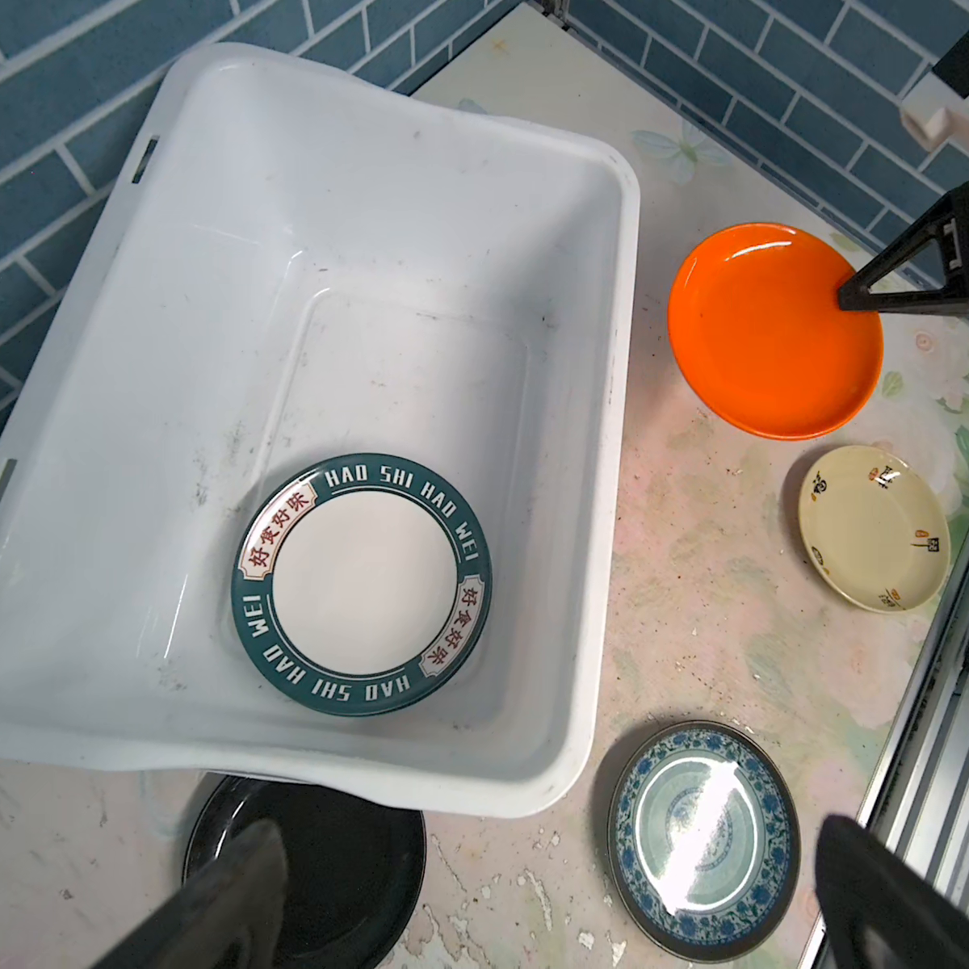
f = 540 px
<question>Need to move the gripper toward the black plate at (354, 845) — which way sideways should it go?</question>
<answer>Left</answer>
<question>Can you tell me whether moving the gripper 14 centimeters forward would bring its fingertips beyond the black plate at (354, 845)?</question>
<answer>No</answer>
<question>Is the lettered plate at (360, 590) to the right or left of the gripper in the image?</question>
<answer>Left</answer>
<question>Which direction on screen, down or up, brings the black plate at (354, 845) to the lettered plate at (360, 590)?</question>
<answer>Up</answer>
